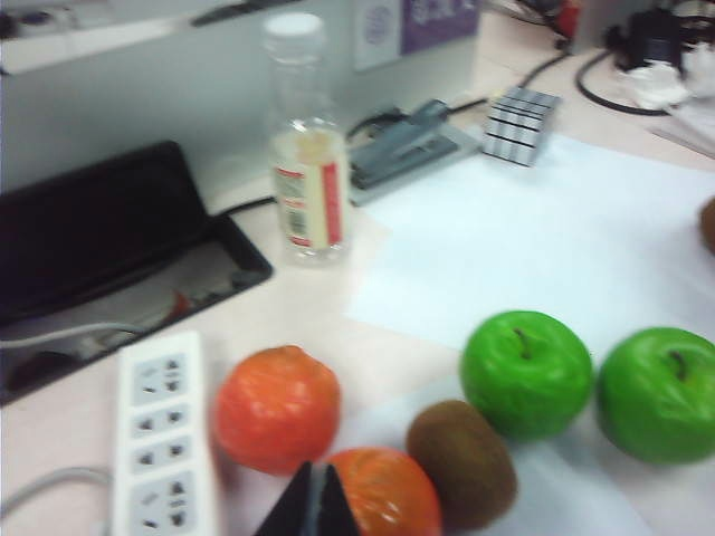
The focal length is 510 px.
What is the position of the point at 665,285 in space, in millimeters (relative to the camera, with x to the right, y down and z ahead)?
(251, 13, 429)

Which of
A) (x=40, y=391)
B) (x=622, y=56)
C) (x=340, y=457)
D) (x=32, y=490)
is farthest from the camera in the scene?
(x=622, y=56)

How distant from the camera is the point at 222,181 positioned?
53.7 cm

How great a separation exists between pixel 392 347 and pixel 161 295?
209 millimetres

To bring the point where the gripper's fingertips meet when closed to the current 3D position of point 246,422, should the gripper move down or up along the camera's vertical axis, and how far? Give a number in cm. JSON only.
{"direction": "down", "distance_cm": 4.6}

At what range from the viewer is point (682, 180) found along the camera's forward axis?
534 mm

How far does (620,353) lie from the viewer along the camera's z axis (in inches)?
11.99

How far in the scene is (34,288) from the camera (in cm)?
43.4

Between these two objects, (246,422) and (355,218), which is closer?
(246,422)

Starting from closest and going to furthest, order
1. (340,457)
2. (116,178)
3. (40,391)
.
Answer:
(340,457) < (40,391) < (116,178)

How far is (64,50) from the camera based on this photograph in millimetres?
486

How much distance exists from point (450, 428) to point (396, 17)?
0.432 meters

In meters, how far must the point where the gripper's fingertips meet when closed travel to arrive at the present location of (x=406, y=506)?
0.166

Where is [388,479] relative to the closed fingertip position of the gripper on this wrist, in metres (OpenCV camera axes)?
(0.020, 0.065, 0.153)

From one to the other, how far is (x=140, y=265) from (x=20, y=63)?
0.215 meters

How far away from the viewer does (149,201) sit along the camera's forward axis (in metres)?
0.467

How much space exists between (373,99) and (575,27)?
14.82 inches

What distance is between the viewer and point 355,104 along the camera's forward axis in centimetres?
57.5

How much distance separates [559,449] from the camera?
1.084 ft

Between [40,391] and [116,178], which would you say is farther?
[116,178]

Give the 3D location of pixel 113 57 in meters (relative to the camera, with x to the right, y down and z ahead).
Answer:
(-0.203, -0.170, 0.408)

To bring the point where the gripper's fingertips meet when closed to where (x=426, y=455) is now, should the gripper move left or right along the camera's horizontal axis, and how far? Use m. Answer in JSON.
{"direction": "right", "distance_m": 0.042}

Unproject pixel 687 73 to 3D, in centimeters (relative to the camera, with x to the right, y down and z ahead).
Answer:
(41.7, -25.5, 66.1)

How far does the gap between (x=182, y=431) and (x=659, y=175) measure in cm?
52.1

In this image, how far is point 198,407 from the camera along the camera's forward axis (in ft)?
1.045

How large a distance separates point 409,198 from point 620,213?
206 mm

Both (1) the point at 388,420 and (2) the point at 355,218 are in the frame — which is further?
(2) the point at 355,218
